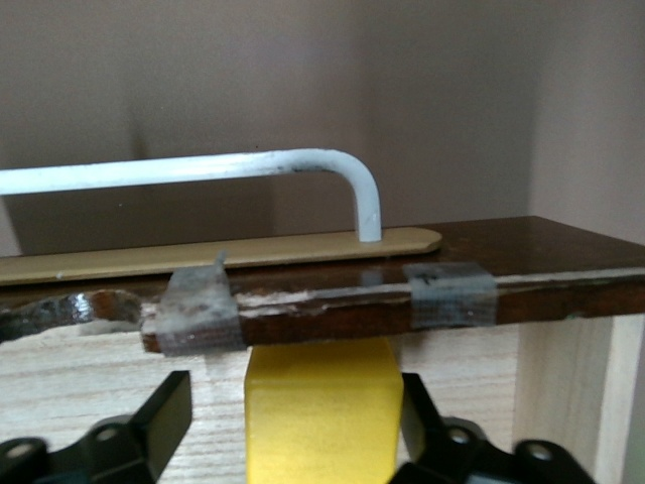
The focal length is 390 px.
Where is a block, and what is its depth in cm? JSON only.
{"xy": [320, 400], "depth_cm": 12.1}
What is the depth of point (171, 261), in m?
0.119
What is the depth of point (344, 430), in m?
0.123
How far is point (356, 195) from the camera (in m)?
0.124
